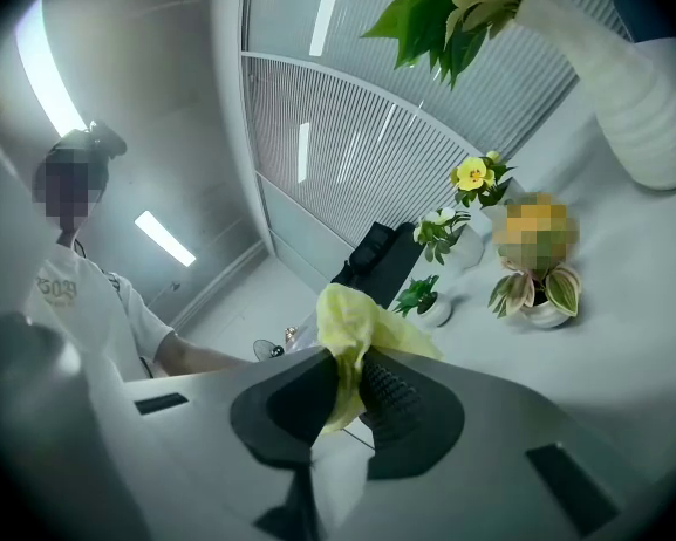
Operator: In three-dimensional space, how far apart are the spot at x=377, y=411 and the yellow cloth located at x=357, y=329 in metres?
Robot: 0.052
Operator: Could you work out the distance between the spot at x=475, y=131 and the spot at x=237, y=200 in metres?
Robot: 2.932
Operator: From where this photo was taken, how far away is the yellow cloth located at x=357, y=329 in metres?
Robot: 0.105
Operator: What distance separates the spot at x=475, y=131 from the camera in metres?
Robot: 0.427
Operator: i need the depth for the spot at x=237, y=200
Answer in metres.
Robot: 2.430
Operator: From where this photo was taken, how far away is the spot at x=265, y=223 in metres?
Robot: 2.551
